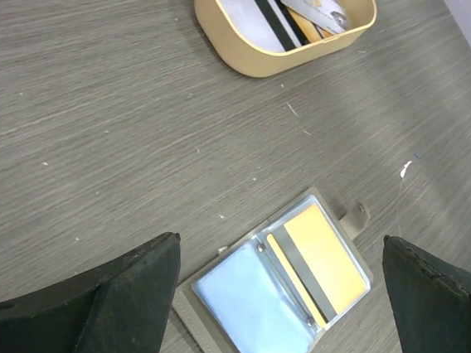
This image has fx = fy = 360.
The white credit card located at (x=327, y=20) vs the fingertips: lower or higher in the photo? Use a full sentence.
In the photo, the white credit card located at (x=327, y=20) appears higher than the fingertips.

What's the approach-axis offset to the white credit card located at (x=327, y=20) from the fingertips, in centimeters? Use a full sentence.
Ignoring sideways offset, the white credit card located at (x=327, y=20) is ahead of the fingertips along the gripper's axis by 30.3 centimeters.

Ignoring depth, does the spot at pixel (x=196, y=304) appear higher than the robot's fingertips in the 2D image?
No.

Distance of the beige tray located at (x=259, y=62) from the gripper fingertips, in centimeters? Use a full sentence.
The straight-line distance between the gripper tips and the beige tray located at (x=259, y=62) is 20.0 centimeters.

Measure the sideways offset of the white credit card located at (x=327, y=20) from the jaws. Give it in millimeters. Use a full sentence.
Taken left-right from the claw, the white credit card located at (x=327, y=20) is located 45 millimeters to the right.

